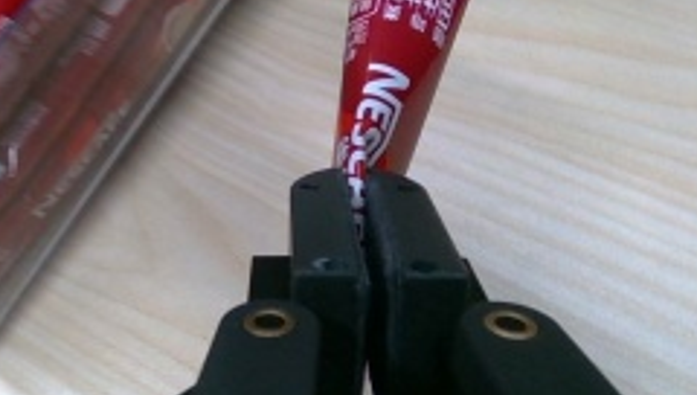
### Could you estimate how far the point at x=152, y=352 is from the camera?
16 centimetres

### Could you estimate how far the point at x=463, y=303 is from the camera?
7 centimetres

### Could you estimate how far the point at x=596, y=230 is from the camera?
17 centimetres

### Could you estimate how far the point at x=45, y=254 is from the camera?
16 centimetres

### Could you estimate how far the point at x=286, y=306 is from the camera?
7 centimetres

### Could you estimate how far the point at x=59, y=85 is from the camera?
14 centimetres

